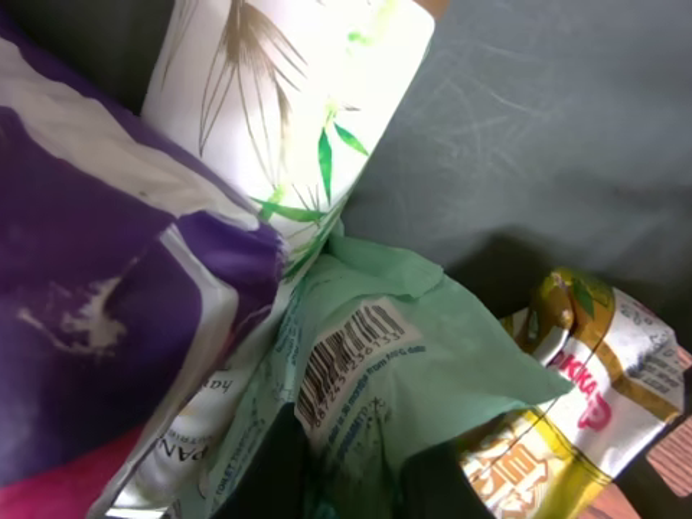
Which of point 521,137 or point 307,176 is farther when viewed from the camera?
point 521,137

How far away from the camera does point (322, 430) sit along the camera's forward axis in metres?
0.08

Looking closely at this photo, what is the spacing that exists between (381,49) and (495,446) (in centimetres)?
8.1

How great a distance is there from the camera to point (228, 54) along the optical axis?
7.7 cm

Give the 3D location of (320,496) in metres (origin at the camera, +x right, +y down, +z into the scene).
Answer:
(-0.004, 0.038, 0.075)

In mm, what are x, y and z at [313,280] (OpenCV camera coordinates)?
(-7, 5, 104)

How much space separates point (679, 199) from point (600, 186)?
0.02 m

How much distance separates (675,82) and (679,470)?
0.10 metres

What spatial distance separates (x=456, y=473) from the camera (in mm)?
64

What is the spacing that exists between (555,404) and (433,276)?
0.124 feet

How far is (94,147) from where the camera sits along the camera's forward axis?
0.06m

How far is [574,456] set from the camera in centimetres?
10.1

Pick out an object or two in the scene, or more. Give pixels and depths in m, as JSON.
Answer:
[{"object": "green packet", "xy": [456, 339], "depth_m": 0.083}]

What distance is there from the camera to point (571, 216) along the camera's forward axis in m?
0.14

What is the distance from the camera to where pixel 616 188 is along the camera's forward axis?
132 millimetres

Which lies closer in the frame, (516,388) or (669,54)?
(516,388)

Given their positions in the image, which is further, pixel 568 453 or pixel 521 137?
pixel 521 137

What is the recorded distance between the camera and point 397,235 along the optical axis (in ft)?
0.45
